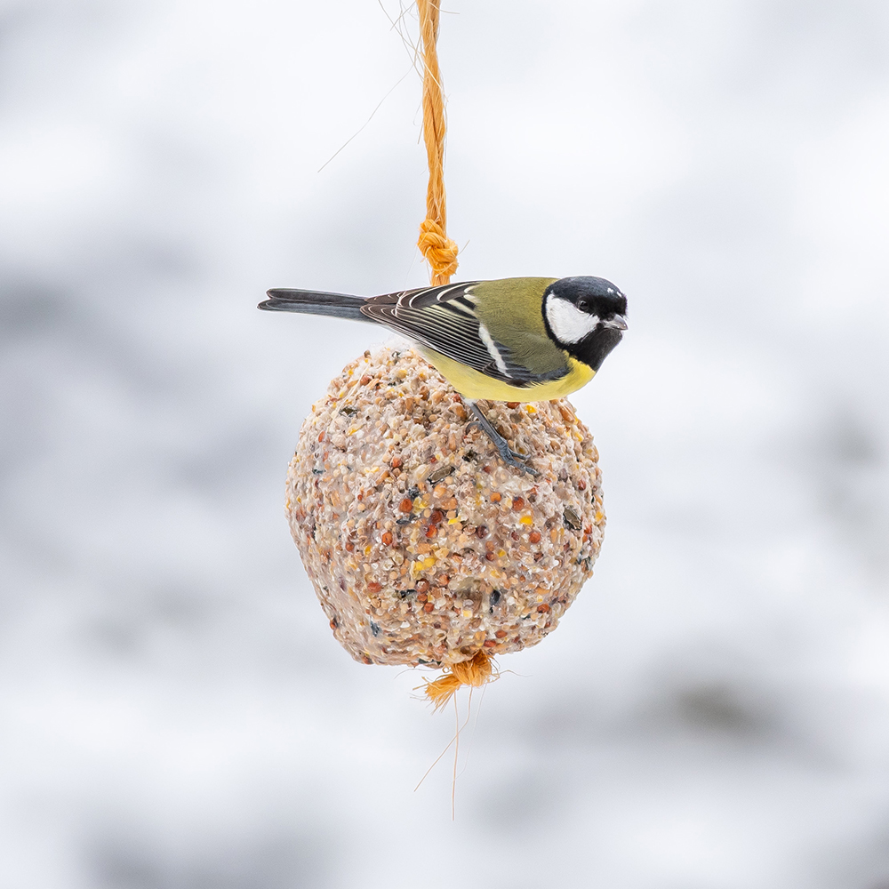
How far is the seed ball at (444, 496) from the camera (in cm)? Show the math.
Endpoints: (408, 348), (410, 667)
True span ≈ 10.5 cm
Span in the image = √((410 − 408)² + (667 − 348)²) = 319 px
Focal length ≈ 14270 px
Distance from the camera = focal length × true span ÷ span in the image = 14270 × 10.5 ÷ 319 = 469.7 cm
